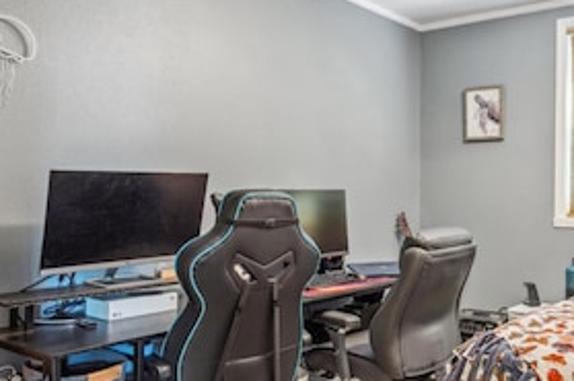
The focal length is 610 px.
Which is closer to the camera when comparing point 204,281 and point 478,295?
point 204,281

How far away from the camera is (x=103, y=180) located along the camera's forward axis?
2544 mm

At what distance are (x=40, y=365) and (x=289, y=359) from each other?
83cm

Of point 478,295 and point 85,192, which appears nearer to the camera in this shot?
point 85,192

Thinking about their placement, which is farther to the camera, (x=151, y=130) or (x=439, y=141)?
(x=439, y=141)

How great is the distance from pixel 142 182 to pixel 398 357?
1323 millimetres

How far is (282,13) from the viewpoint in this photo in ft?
12.0

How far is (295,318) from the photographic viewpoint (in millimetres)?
2372

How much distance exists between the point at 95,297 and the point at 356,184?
2.20 meters

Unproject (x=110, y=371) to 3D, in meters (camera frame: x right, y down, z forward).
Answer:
(-0.56, 0.60, 2.13)

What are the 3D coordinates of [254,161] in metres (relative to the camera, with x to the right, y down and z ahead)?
(-0.16, -0.16, 3.50)

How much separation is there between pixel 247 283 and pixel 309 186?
1761 millimetres

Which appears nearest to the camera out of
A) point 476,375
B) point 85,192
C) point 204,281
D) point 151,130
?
point 476,375

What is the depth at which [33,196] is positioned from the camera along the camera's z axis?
2653 mm

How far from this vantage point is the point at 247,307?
85.7 inches

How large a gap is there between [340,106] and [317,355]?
1.80 metres

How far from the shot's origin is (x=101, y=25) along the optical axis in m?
2.88

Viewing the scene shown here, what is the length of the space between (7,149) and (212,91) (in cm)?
105

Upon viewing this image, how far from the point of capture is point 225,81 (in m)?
3.36

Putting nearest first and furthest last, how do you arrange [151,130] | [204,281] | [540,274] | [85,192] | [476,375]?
1. [476,375]
2. [204,281]
3. [85,192]
4. [151,130]
5. [540,274]

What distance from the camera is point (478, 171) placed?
4.52 meters

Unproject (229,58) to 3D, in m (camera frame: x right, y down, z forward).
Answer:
(-0.29, -0.71, 3.38)

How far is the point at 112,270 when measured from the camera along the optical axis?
273 centimetres
